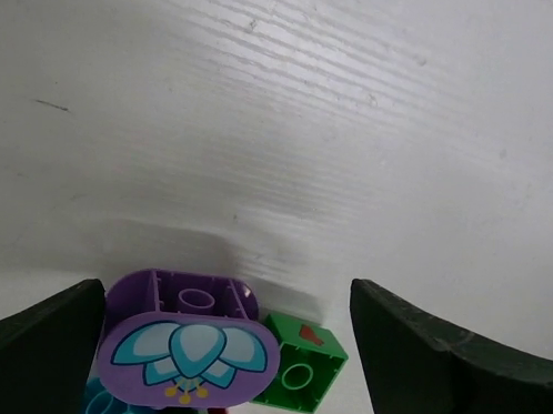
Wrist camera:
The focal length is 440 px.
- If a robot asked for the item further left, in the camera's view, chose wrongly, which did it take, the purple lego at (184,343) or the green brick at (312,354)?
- the green brick
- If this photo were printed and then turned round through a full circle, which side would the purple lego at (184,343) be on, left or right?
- left
